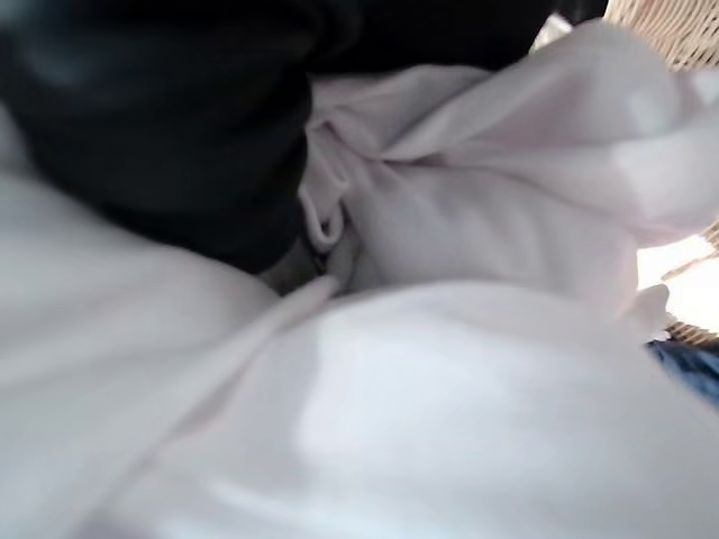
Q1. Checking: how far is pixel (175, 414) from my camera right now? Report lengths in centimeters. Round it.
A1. Approx. 7cm.

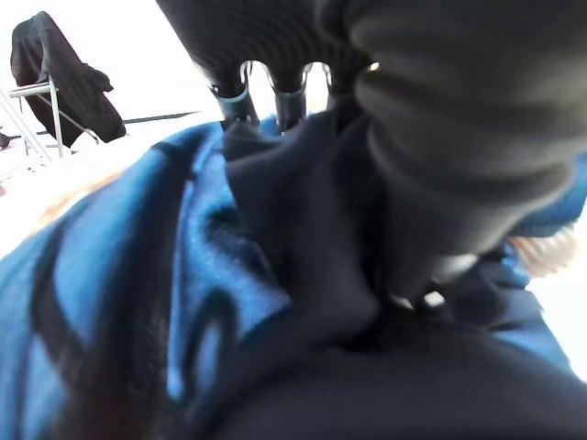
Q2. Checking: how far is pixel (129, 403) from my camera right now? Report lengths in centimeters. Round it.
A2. Approx. 7cm.

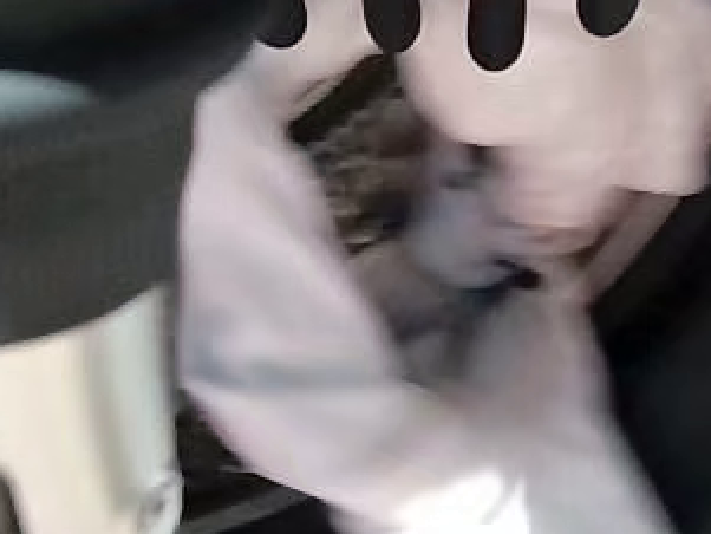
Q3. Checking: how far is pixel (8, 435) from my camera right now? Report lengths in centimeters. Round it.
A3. Approx. 7cm.

